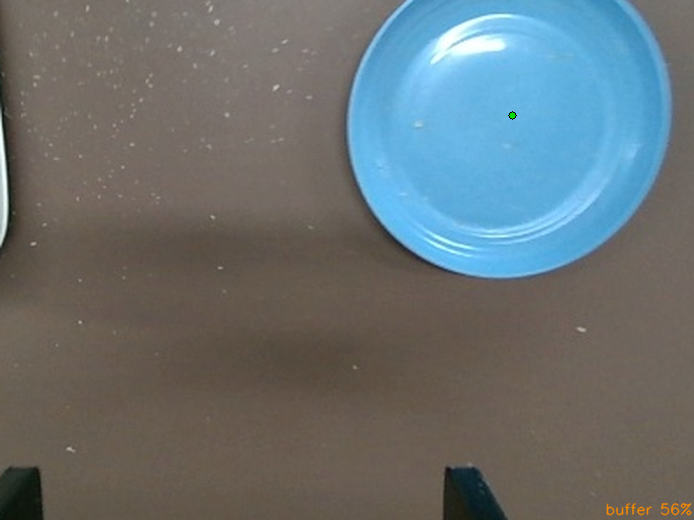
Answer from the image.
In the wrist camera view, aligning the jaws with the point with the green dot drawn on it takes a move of 15 cm to the right and 11 cm up.
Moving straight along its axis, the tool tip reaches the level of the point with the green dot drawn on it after 28 cm.
